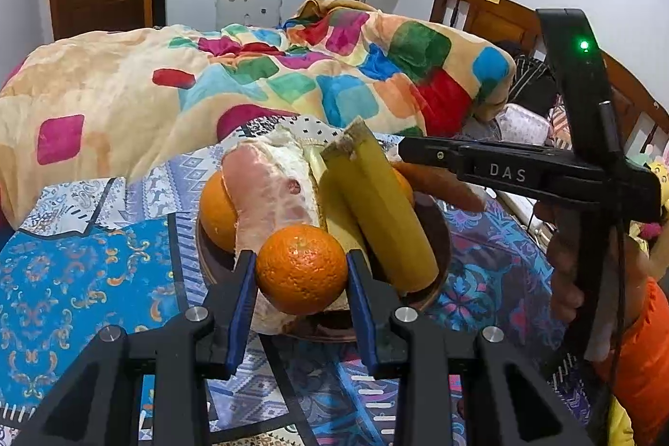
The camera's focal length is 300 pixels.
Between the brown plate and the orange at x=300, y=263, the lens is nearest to the orange.
